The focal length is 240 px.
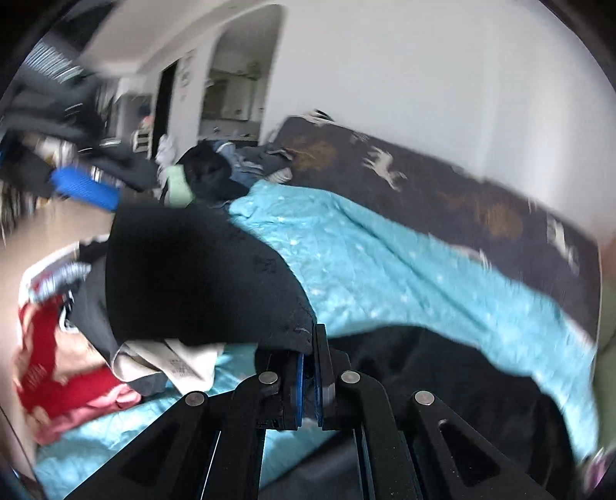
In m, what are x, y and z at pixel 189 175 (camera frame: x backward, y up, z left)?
(-0.905, 0.415, 0.536)

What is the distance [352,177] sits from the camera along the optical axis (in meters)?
1.035

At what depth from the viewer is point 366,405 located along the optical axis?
0.064 meters

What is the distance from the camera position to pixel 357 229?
820 mm

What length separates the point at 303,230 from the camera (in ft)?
2.728

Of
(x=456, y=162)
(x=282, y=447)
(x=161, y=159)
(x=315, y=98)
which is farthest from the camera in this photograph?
(x=161, y=159)

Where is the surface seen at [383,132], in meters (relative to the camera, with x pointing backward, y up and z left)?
(-1.086, 0.737, -0.398)

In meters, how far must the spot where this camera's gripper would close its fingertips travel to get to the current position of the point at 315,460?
0.154

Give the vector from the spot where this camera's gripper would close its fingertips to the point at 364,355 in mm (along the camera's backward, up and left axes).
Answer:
(-166, -78, -72)

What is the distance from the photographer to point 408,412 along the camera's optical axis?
0.065m

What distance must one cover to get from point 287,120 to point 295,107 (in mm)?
220

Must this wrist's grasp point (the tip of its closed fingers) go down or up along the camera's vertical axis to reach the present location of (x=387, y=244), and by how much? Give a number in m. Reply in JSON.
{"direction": "up", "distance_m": 0.115}

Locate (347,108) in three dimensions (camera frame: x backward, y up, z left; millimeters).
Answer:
(-1136, 929, -220)

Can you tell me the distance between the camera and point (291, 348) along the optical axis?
9.8 centimetres

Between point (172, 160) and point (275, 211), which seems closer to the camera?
point (275, 211)

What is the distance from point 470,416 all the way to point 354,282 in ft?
1.447

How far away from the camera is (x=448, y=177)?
0.910m

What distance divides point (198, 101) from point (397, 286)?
2820 millimetres

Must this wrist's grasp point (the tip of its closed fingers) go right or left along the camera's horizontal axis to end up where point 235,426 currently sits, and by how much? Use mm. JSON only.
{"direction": "left", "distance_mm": 23}

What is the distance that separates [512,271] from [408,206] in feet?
1.652

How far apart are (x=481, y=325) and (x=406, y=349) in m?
0.388

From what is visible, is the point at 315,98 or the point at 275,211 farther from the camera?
the point at 315,98

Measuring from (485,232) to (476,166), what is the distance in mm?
417

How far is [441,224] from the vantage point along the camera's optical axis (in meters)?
0.818

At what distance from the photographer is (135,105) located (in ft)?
7.136

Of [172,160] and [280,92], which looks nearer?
[280,92]

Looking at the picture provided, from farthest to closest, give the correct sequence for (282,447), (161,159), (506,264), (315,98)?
(161,159), (315,98), (506,264), (282,447)
